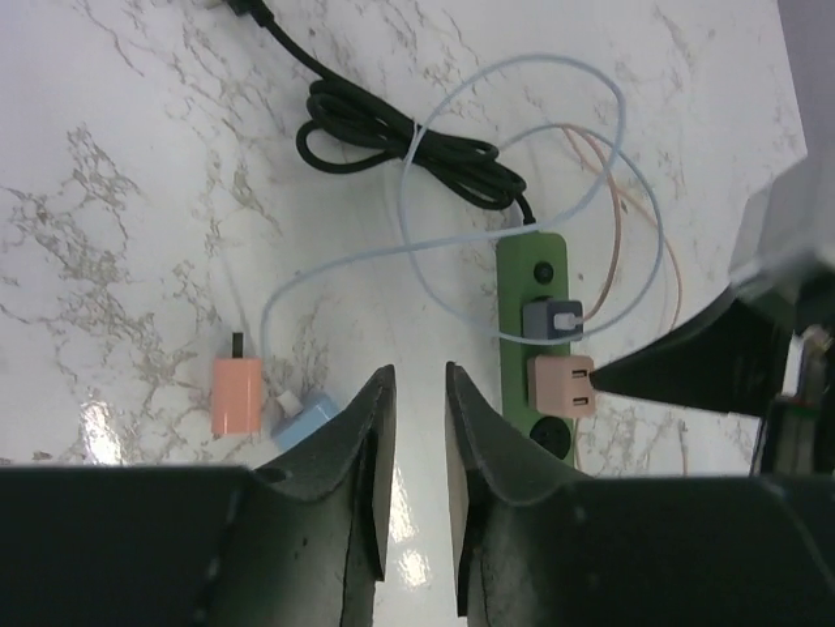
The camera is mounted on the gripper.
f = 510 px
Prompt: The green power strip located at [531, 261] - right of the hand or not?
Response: yep

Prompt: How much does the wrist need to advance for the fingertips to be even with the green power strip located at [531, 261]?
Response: 190 millimetres

